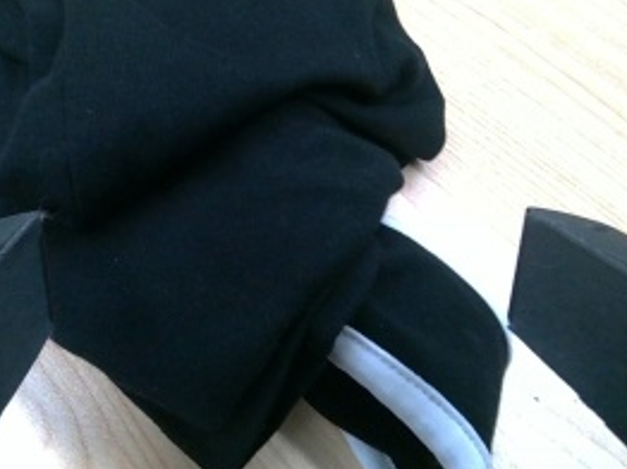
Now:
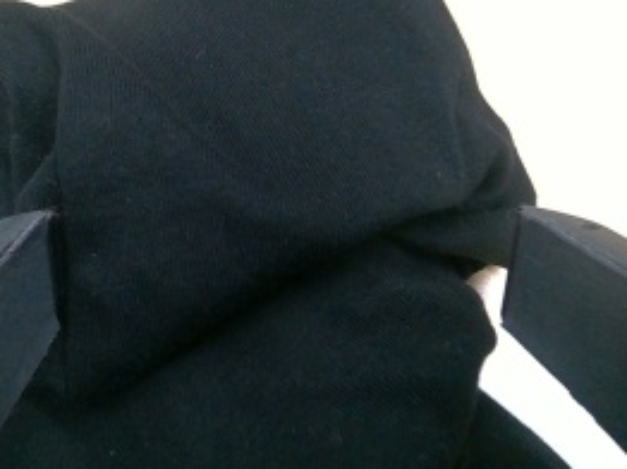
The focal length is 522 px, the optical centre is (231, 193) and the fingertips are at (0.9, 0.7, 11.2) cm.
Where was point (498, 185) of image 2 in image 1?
[411, 85]
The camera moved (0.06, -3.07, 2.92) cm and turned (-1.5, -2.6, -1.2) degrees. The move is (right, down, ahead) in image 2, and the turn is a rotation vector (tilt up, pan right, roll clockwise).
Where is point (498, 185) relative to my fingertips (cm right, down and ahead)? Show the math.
Same point in image 1: (411, 85)
Lens distortion: small
Corrected for the turn = (411, 85) rotated by (1.5, 2.6, 1.2) degrees = (442, 73)
Disparity in y = 73 − 185 = -112 px
Pixels from centre = 73 − 193 = -120 px
Depth = (focal length × move down − pixels from centre × move ahead) ÷ disparity = (522 × (-3.07) − (-120) × 2.92) ÷ (-112) = (-1602.54 − (-350.4)) ÷ (-112) = -1252.14 ÷ (-112) = 11.2 cm
Right of the camera = (x − centre x) × depth ÷ focal length = (498 − 231) × 11.2 ÷ 522 = 5.7 cm
Down from the camera = (y − centre y) × depth ÷ focal length = (185 − 193) × 11.2 ÷ 522 = -0.2 cm
Offset = (right, down, depth) − fingertips = (5.7, -0.2, 11.2) − (0.9, 0.7, 11.2) = (4.8, -0.9, 0.0) cm
Between the fingers? maybe
